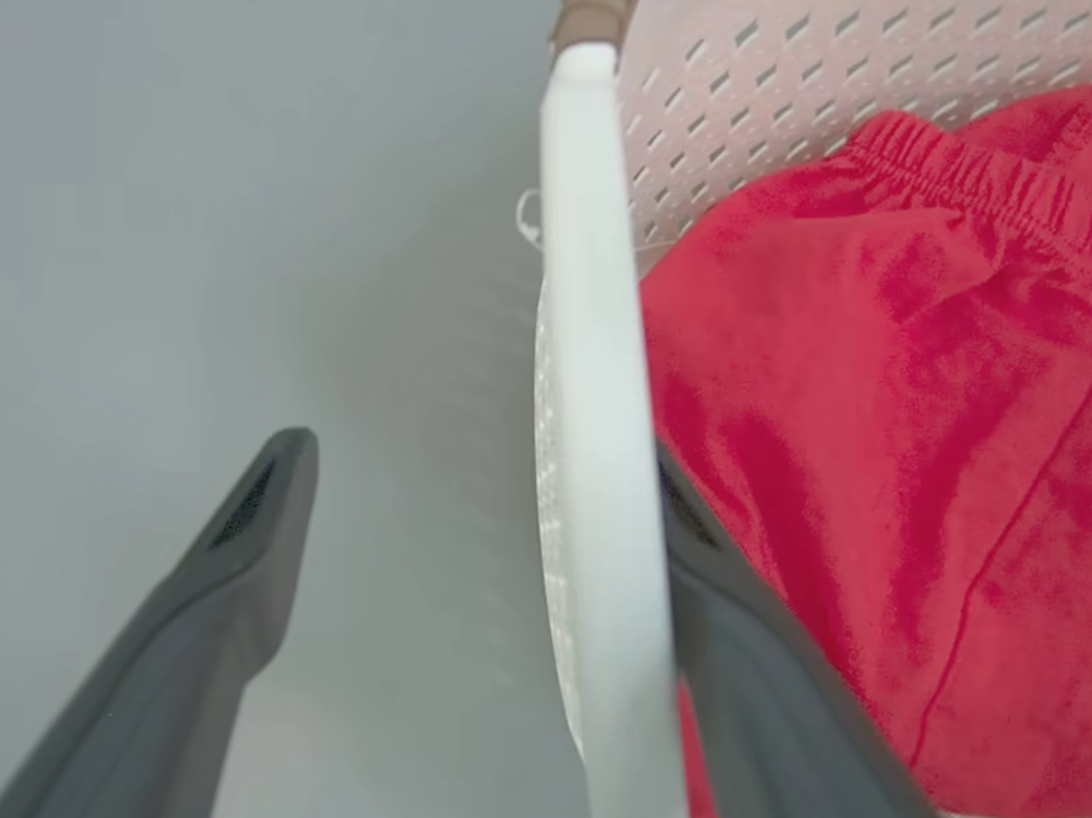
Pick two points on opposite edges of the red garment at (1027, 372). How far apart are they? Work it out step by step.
Actual size ~ 16.4 cm
Edges: (1000, 111), (1074, 816)
Apparent size = sqrt((1074 - 1000)**2 + (816 - 111)**2) = 709 px
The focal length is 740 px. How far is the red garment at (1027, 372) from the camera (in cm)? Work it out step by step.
Distance from the camera = focal length * actual size / apparent size = 740 * 16.4 / 709 = 17.1 cm
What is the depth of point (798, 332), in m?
0.173
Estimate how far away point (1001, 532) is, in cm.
16.4
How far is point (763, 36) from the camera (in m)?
0.145
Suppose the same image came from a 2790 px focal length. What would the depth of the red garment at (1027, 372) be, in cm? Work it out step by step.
Distance from the camera = focal length * actual size / apparent size = 2790 * 16.4 / 709 = 64.5 cm
